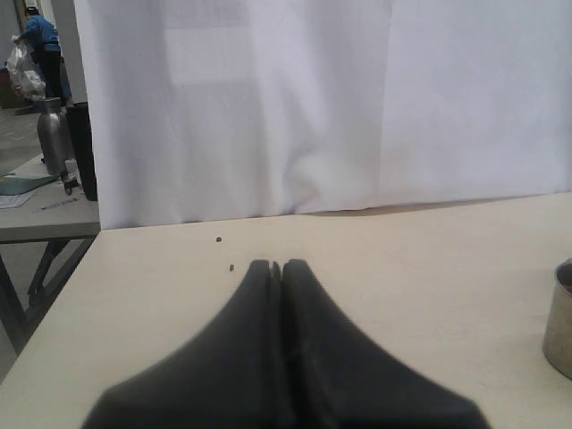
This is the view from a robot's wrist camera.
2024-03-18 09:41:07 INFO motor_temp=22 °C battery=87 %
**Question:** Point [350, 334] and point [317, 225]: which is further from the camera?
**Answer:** Point [317, 225].

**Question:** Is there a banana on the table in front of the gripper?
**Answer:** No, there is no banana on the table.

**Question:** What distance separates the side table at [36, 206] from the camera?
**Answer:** 71.3 centimetres.

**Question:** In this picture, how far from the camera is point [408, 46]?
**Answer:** 56.8 centimetres.

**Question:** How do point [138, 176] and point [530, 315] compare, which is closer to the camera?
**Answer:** Point [530, 315].

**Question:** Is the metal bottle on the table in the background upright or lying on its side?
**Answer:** The metal bottle is upright.

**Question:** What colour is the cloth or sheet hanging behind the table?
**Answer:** The hanging sheet is white.

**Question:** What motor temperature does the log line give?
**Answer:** The log line gives a motor temperature of 22 °C.

